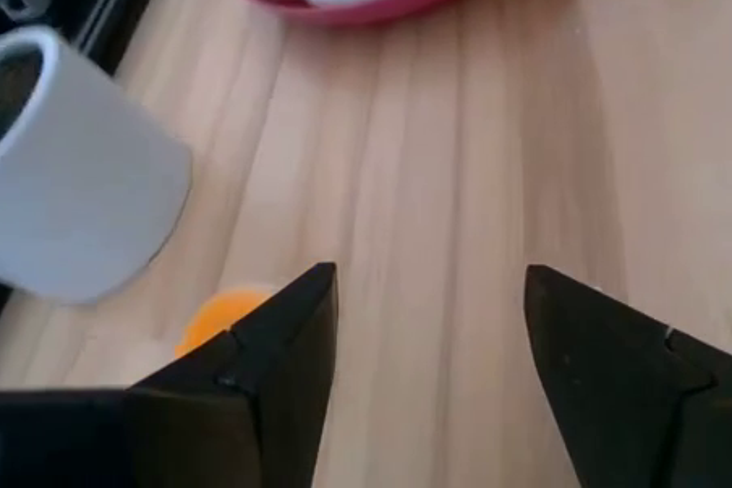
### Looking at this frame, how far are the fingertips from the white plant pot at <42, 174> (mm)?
153 mm

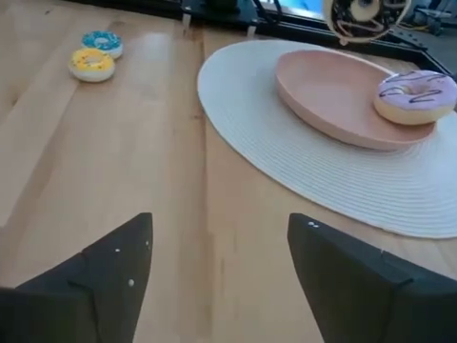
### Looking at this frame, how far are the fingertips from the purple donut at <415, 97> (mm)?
354 mm

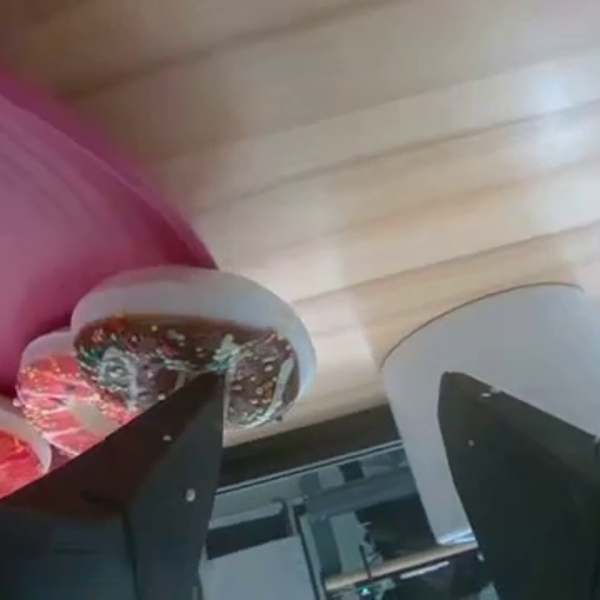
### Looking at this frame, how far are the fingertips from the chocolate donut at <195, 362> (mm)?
30 mm

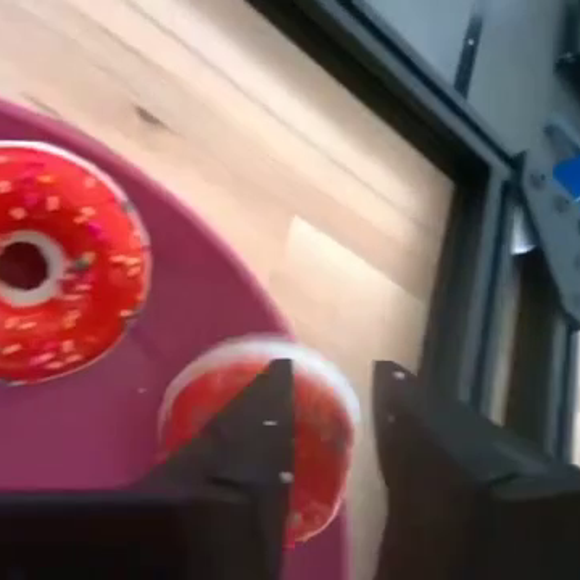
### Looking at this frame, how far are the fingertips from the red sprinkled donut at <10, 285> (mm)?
68 mm

